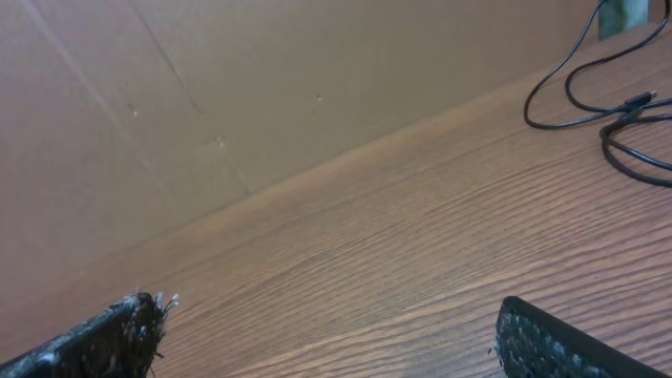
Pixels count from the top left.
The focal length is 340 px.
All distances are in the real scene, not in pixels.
<question>How far would I have to move to get from pixel 489,102 to pixel 22,205 in a straight line? A rough figure will do. Use a full sentence.</question>
<answer>Going straight from pixel 489,102 to pixel 22,205 covers 86 centimeters.</answer>
<question>Is distance camera to pixel 291,128 smaller than 91 centimeters? Reply YES or NO.</question>
<answer>YES</answer>
<question>Estimate how far from the lens pixel 489,102 is. A rough figure will do. Use a full sentence.</question>
<answer>From where the picture was taken, pixel 489,102 is about 56 centimeters away.</answer>
